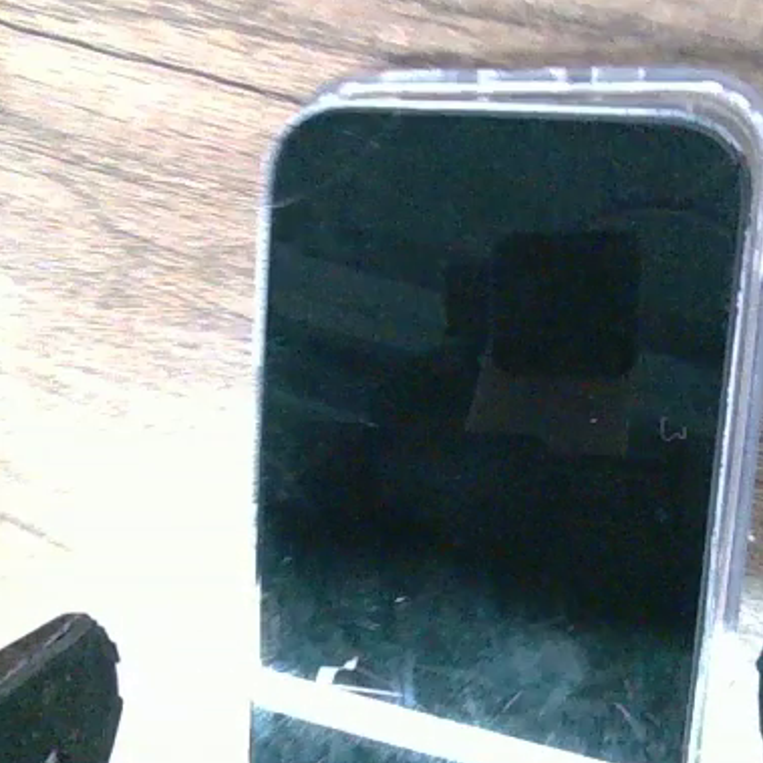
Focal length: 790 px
To point right at the phone at 520,262, the image-frame shift for the gripper is up.
The horizontal offset in the image from the tool tip to the phone at 520,262 is 11 millimetres right.
In the gripper's forward direction, the gap from the tips to the phone at 520,262 measures 35 millimetres.
